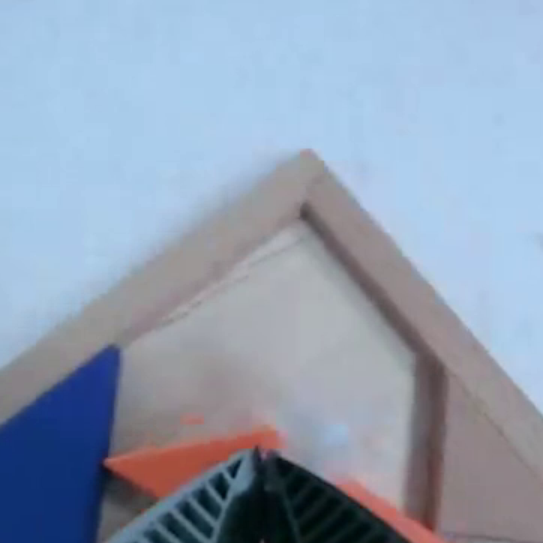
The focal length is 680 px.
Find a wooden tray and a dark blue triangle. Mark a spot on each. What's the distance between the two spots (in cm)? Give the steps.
Wooden tray: pixel (285, 315), depth ≈ 15.6 cm
Dark blue triangle: pixel (18, 498), depth ≈ 13.7 cm
Offset across the image ≈ 6.6 cm
Depth offset = 15.6 − 13.7 = 1.9 cm
Distance = √(offset across the image² + depth offset²) = √(6.6² + 1.9²) = 6.9 cm
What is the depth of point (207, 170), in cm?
16.3
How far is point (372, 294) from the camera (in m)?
0.156
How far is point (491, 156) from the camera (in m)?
0.168
